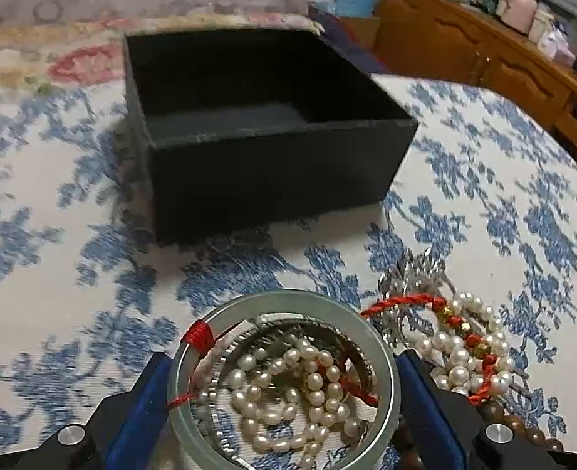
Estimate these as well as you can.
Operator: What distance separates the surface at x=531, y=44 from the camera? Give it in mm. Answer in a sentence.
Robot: Seen from the camera, the surface at x=531, y=44 lies at a depth of 1167 mm.
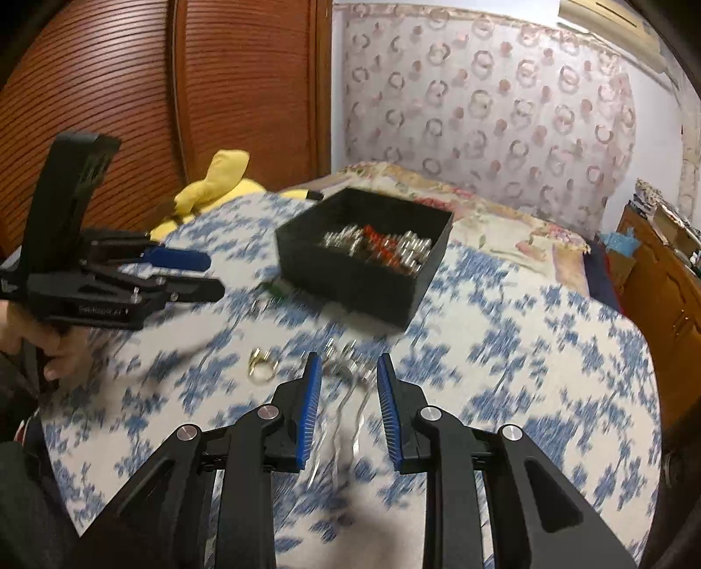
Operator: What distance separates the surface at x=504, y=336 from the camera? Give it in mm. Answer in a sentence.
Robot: Seen from the camera, the surface at x=504, y=336 lies at a depth of 204 mm.
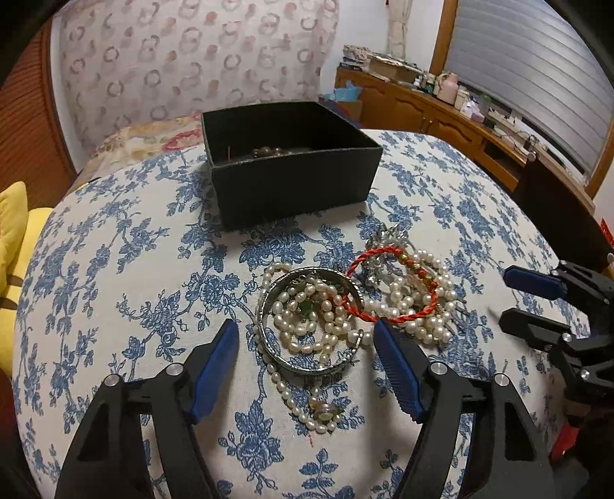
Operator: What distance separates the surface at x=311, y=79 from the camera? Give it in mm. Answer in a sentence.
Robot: Seen from the camera, the surface at x=311, y=79 lies at a depth of 1648 mm.
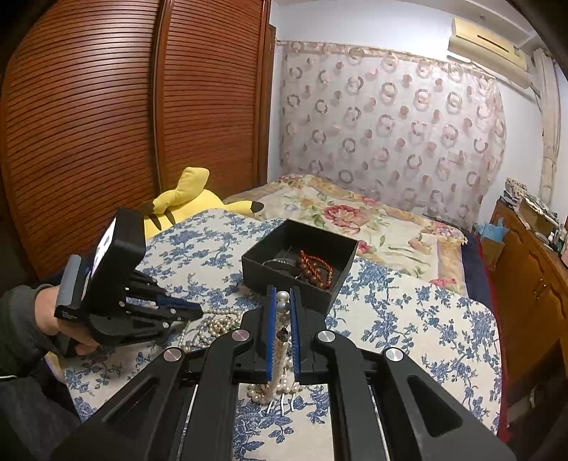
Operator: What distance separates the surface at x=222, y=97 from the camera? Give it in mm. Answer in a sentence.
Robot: Seen from the camera, the surface at x=222, y=97 lies at a depth of 943 mm.
